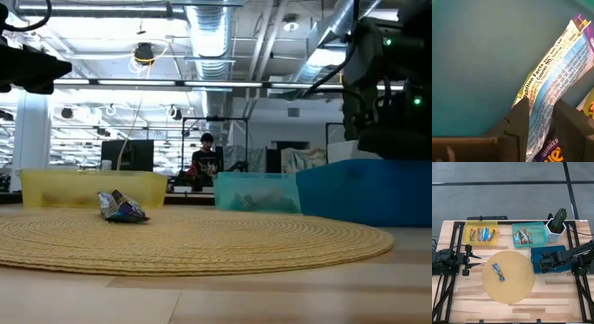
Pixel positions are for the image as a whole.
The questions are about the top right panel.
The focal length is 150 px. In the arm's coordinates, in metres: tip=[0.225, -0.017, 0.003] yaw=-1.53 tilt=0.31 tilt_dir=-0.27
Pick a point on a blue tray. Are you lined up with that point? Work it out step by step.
Blue tray: at (444, 61)
Going straight down, the gripper lands at: (541, 102)
Error right in the image ~ -0.073 m
Error up in the image ~ 0.029 m
Image right, in the arm's axes = (cos(yaw), sin(yaw)) = (cos(-1.53), sin(-1.53)) = (0.041, -0.999)
Image up, in the arm's axes = (-sin(yaw), cos(yaw)) = (0.999, 0.041)
Move = error right * image right + error up * image up = -0.073 * (0.041, -0.999) + 0.029 * (0.999, 0.041) = (0.026, 0.074) m
New position = tip + move = (0.225, -0.017) + (0.026, 0.074) = (0.251, 0.057) m
Length of the move = sqrt(0.026**2 + 0.074**2) = 0.078 m
Lined up (within 0.02 m)? 0.078 >= 0.02, so no
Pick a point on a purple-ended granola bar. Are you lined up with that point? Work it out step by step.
Purple-ended granola bar: at (557, 83)
Going straight down, the gripper lands at: (541, 102)
Error right in the image ~ 0.011 m
Error up in the image ~ 0.014 m
Image right, in the arm's axes = (cos(yaw), sin(yaw)) = (cos(-1.53), sin(-1.53)) = (0.041, -0.999)
Image up, in the arm's axes = (-sin(yaw), cos(yaw)) = (0.999, 0.041)
Move = error right * image right + error up * image up = 0.011 * (0.041, -0.999) + 0.014 * (0.999, 0.041) = (0.014, -0.010) m
New position = tip + move = (0.225, -0.017) + (0.014, -0.010) = (0.239, -0.027) m
Length of the move = sqrt(0.014**2 + (-0.010)**2) = 0.017 m
Lined up (within 0.02 m)? 0.017 < 0.02, so yes
